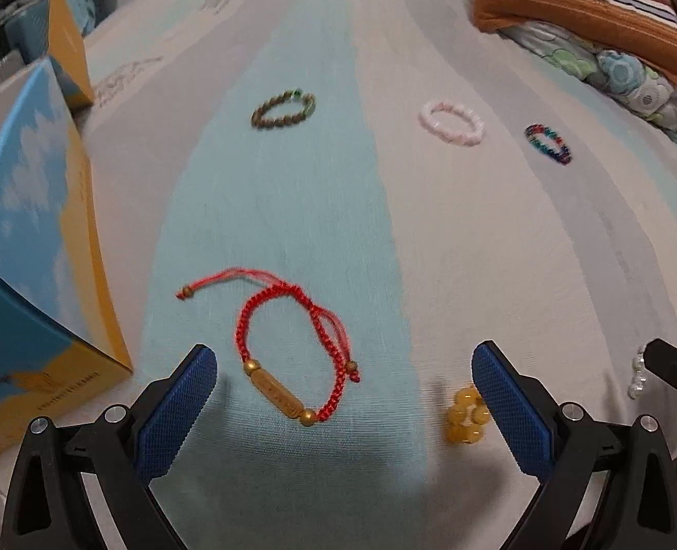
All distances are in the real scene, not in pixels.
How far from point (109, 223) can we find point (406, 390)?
22.4cm

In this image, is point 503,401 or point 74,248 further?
point 74,248

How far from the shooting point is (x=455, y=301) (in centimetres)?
17.2

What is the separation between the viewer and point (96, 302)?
135 mm

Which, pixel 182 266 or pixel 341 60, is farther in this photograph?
pixel 341 60

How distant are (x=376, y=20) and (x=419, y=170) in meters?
0.528

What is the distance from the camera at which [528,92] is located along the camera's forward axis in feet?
1.220

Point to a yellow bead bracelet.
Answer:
[465,416]

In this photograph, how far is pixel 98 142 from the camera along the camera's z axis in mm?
239

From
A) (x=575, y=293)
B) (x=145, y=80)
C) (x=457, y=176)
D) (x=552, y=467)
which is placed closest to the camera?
(x=552, y=467)

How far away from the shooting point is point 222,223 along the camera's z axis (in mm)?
190

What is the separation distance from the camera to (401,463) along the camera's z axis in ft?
0.421

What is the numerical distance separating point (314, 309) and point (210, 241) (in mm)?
77

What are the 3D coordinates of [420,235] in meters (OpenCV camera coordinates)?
(0.051, -0.024, 0.193)

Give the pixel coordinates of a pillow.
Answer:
[584,10]

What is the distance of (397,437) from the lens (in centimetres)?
13.5

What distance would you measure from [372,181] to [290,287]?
3.90 inches

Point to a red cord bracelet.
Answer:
(293, 351)

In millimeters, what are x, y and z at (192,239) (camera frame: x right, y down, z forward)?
(-90, -21, 182)

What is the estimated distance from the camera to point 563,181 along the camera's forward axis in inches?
9.59

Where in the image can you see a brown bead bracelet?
[283,109]

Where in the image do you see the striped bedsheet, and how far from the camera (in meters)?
(527, 258), 0.191 meters
